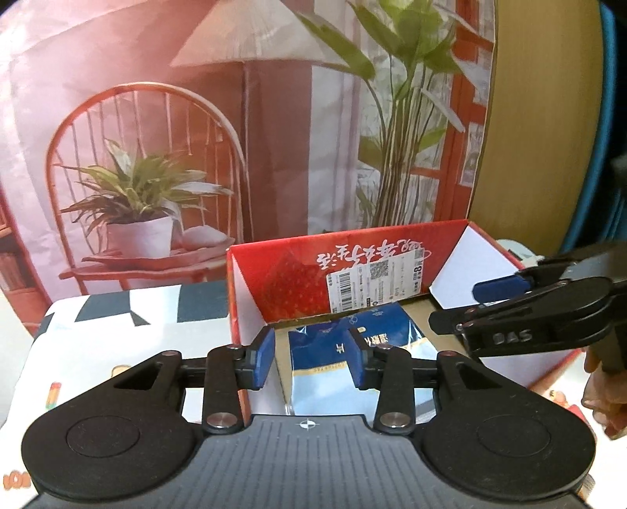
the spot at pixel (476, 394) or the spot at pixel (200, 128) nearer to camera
spot at pixel (476, 394)

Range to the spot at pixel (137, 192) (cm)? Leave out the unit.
44.2

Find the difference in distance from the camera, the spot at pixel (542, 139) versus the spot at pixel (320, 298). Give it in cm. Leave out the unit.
10.3

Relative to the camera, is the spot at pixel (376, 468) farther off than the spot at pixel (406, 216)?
No.

